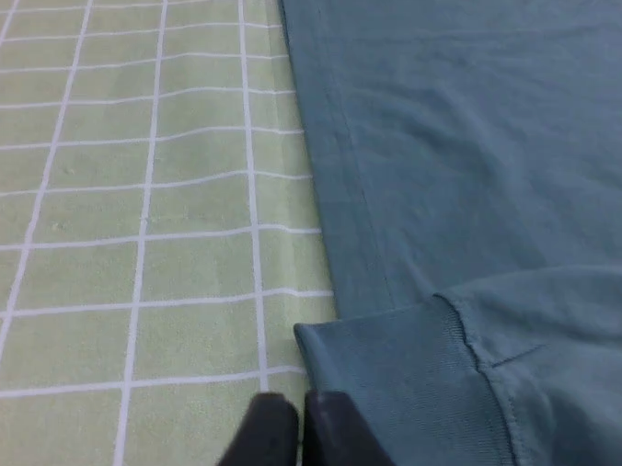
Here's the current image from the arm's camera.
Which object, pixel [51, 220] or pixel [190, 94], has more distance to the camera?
Pixel [190, 94].
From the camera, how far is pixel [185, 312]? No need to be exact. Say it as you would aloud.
Thirty-one centimetres.
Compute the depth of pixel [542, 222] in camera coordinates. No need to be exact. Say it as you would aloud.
Thirty-five centimetres.
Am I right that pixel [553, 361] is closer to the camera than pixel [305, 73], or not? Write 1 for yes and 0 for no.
1
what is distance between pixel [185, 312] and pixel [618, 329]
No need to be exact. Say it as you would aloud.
Sixteen centimetres.
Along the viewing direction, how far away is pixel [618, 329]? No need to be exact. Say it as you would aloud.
Thirty centimetres.
